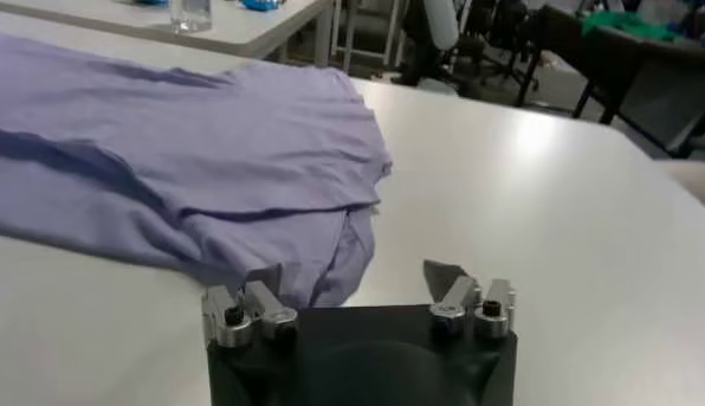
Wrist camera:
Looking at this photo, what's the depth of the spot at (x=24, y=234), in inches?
10.2
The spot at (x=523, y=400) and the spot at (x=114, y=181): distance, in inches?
12.5
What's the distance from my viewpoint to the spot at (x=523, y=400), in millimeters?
192
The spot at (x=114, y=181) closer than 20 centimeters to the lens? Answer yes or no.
No
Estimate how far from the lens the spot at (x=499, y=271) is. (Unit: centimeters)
27.4
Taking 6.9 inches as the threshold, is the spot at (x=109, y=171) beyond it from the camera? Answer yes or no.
Yes
